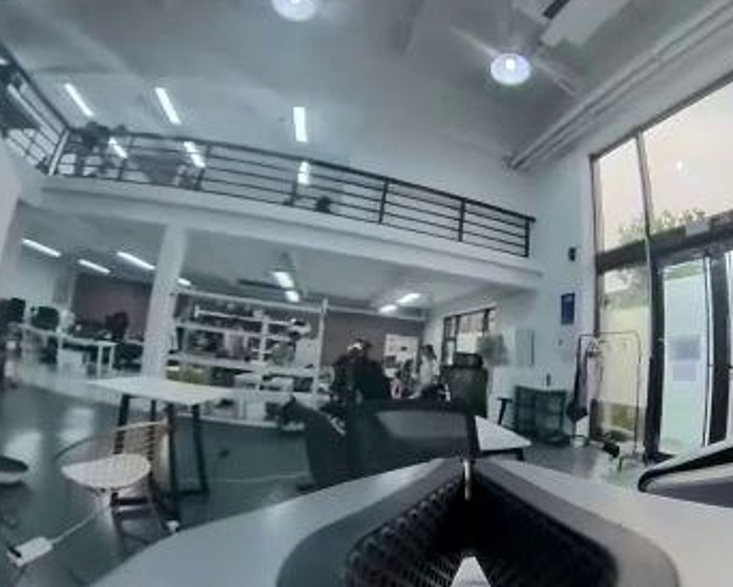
Which is nearest the camera out of the point at (596, 311) and the point at (725, 337)?

The point at (725, 337).

Which is nearest the camera out of the point at (571, 221) and the point at (193, 146)?

The point at (571, 221).

Which is nearest the camera out of the point at (693, 221) and the point at (637, 303)?

The point at (693, 221).

What distance is the point at (644, 461) from the camera at?

Around 2.5 m.

Using depth, how far is the point at (693, 221) from the point at (193, 146)?

Around 7.1 m.

